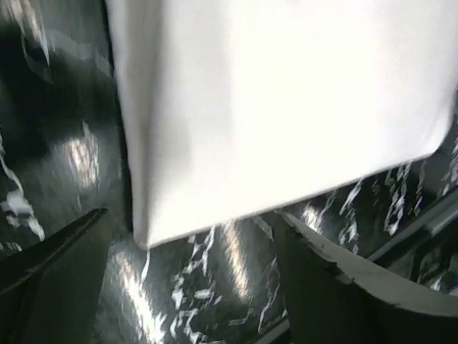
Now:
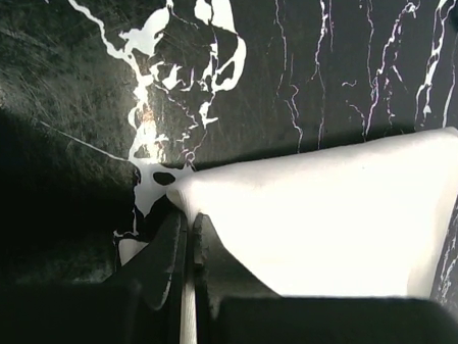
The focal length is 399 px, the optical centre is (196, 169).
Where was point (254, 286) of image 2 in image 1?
on the gripper
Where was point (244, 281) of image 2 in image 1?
on the gripper
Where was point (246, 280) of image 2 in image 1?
on the gripper
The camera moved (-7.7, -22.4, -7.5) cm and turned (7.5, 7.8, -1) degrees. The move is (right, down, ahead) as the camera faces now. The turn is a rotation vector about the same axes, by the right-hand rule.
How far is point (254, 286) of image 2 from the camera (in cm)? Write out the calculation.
Match in image 1: it moves with the camera, so can't triangulate
Estimated depth ≈ 8.1 cm
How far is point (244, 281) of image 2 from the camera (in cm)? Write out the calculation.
Match in image 1: it moves with the camera, so can't triangulate
Estimated depth ≈ 8.3 cm
